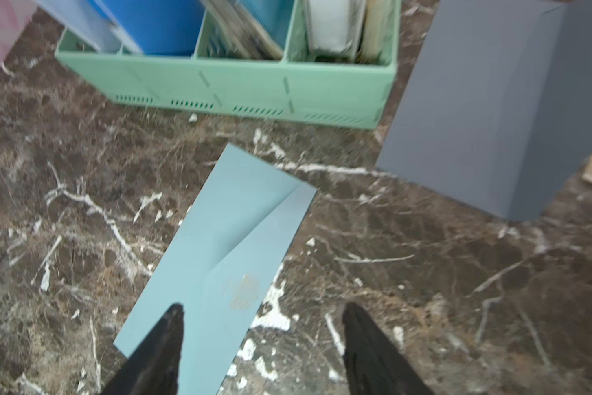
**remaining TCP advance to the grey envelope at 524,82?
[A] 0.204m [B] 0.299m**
[A] 0.204m

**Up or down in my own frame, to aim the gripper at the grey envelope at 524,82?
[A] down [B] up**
[B] up

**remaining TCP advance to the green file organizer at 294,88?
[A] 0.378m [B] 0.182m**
[B] 0.182m

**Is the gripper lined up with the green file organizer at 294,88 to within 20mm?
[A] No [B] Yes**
[A] No

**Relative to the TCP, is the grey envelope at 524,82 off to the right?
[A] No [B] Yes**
[B] Yes

